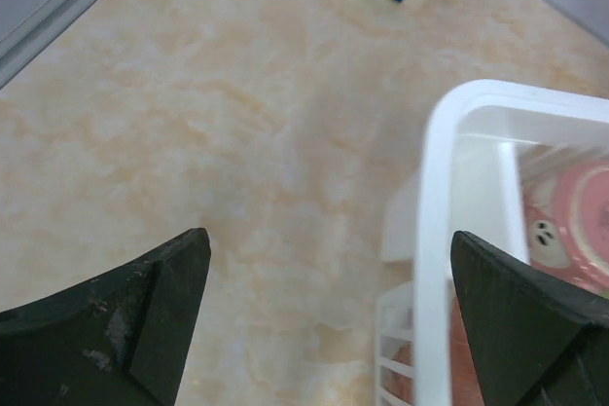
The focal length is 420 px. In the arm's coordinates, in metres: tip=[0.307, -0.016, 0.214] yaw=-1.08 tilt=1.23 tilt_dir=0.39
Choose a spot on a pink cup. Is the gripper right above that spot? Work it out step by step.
Pink cup: at (596, 217)
Going straight down, the gripper lands at: (258, 294)
Gap right in the picture ≈ 0.195 m
Gap up in the picture ≈ 0.041 m
Picture right, in the arm's axes = (cos(yaw), sin(yaw)) = (cos(-1.08), sin(-1.08)) = (0.471, -0.882)
Picture up, in the arm's axes = (-sin(yaw), cos(yaw)) = (0.882, 0.471)
Move = gap right × picture right + gap up × picture up = 0.195 × (0.471, -0.882) + 0.041 × (0.882, 0.471) = (0.128, -0.153) m
New position = tip + move = (0.307, -0.016) + (0.128, -0.153) = (0.435, -0.169) m
Distance to move = √(0.128² + (-0.153)²) = 0.199 m
Lined up (within 0.02 m)? 0.199 ≥ 0.02, so no
